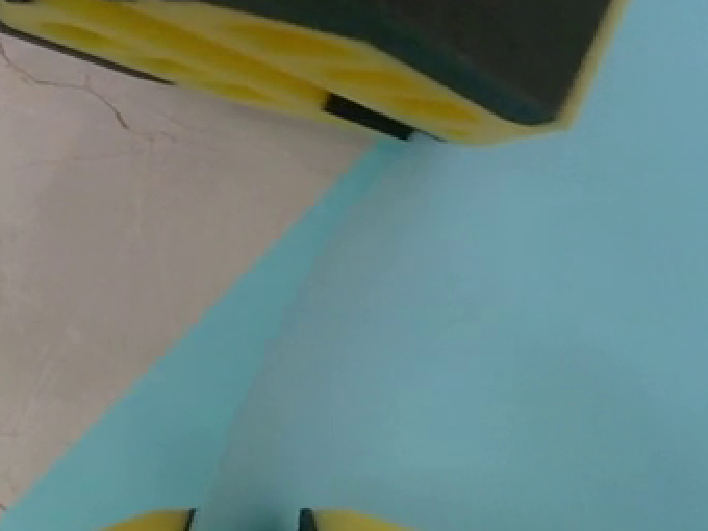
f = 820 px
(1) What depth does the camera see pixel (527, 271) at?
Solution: Its depth is about 14.3 centimetres.
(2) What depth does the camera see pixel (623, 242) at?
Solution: Its depth is about 14.7 centimetres.
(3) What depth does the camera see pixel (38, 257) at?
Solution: Its depth is about 13.6 centimetres.
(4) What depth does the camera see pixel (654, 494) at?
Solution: Its depth is about 13.5 centimetres.
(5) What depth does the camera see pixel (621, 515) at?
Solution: Its depth is about 13.3 centimetres.
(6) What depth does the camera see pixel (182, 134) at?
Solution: Its depth is about 14.6 centimetres.
